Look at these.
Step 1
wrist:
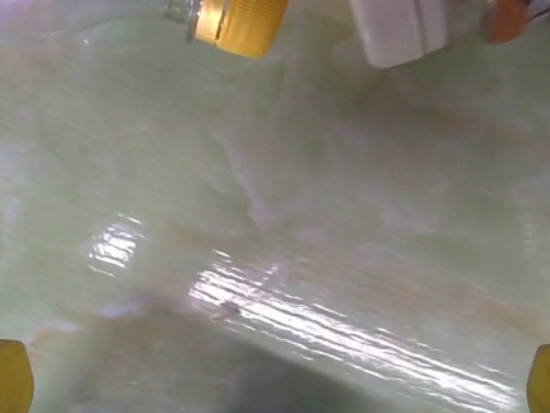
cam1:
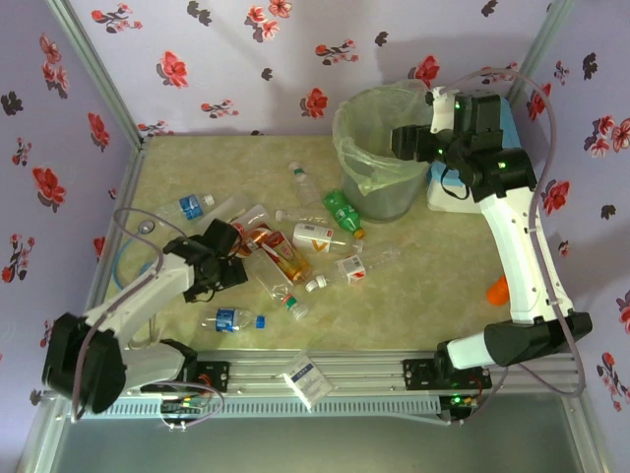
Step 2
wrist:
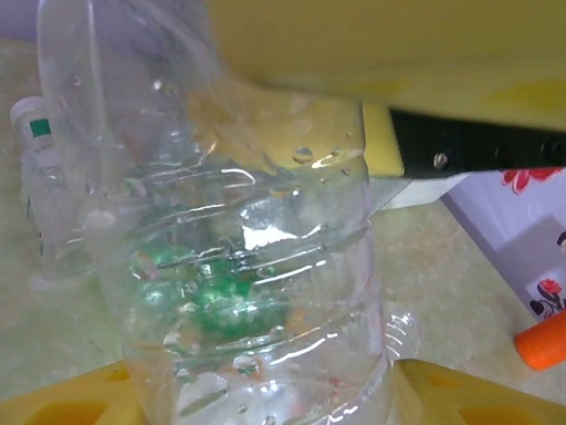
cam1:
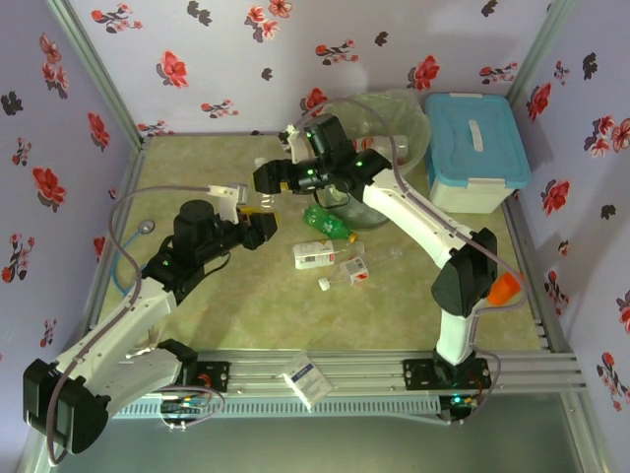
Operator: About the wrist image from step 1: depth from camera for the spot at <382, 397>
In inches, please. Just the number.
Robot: 6.5
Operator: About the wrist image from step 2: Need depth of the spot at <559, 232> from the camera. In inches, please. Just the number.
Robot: 27.0
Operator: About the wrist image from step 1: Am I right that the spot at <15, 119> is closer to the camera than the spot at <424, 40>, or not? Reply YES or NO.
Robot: NO
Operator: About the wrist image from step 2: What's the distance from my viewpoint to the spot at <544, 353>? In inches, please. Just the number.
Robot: 22.0
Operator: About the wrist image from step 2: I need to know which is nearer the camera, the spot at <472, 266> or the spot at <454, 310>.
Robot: spot at <454, 310>
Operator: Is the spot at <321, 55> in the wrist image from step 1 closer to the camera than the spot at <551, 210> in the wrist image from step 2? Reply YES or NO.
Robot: YES
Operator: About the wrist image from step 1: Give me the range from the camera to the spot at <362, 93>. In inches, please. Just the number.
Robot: 5.6
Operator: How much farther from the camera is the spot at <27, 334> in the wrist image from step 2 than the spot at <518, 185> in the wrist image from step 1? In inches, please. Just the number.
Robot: 6.0
